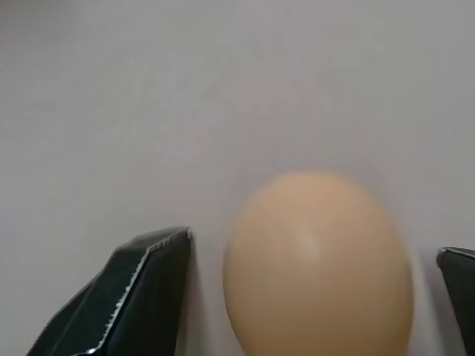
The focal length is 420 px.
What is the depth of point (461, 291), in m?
0.090
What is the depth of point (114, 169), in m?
0.105
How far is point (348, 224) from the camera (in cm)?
8.2
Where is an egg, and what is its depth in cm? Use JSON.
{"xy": [319, 297], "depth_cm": 7.5}
